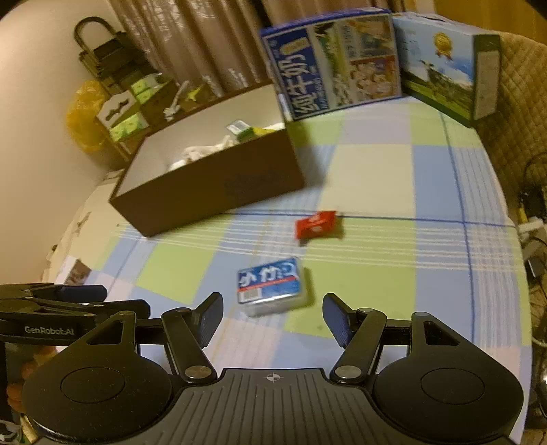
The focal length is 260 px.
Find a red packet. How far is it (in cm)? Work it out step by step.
Location: (320, 224)
Endpoints: (295, 230), (336, 219)
Apparent size = sqrt((336 - 295)^2 + (230 - 219)^2) = 42 px
Real size: about 5.9 cm
Distance from the camera = focal length * real size / apparent size = 260 * 5.9 / 42 = 36.5 cm
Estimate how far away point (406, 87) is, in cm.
48.3
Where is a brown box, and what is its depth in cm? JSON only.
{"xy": [158, 200], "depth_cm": 40.8}
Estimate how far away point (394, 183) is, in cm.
36.3
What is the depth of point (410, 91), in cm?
48.0
